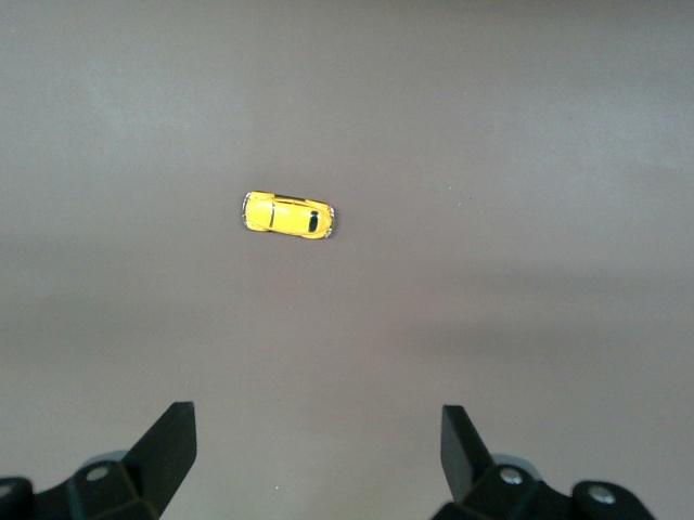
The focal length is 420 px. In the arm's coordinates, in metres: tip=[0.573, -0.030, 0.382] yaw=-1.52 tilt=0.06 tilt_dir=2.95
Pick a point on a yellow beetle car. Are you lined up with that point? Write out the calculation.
Yellow beetle car: pixel (268, 211)
Where the gripper would land: (342, 255)
Error right in the picture ≈ -0.087 m
Error up in the picture ≈ 0.059 m
Picture right, in the arm's axes = (cos(yaw), sin(yaw)) = (cos(-1.52), sin(-1.52)) = (0.051, -0.999)
Picture up, in the arm's axes = (-sin(yaw), cos(yaw)) = (0.999, 0.051)
Move = error right * picture right + error up * picture up = -0.087 * (0.051, -0.999) + 0.059 * (0.999, 0.051) = (0.055, 0.090) m
New position = tip + move = (0.573, -0.030) + (0.055, 0.090) = (0.628, 0.060) m
Length of the move = sqrt(0.055^2 + 0.090^2) = 0.105 m
Lined up (within 0.02 m)? 0.105 >= 0.02, so no
